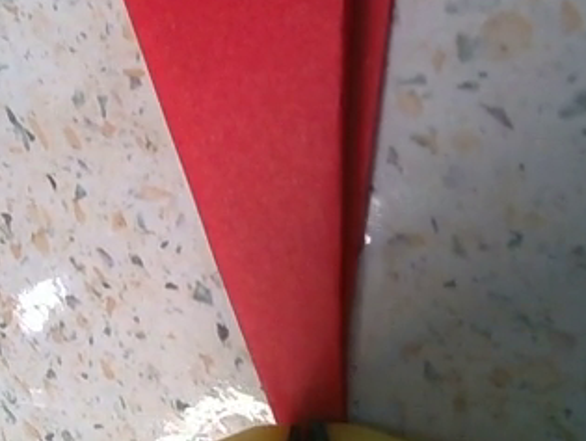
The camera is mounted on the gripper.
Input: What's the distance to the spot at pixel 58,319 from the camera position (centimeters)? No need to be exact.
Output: roughly 12 cm
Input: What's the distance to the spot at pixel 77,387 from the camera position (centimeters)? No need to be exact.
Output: roughly 12 cm
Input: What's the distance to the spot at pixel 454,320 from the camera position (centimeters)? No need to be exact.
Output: roughly 8 cm
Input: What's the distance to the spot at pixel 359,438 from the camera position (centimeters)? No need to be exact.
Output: roughly 8 cm
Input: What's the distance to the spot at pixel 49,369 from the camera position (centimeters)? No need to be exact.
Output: roughly 12 cm
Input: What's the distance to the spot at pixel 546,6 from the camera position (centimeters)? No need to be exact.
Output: roughly 6 cm
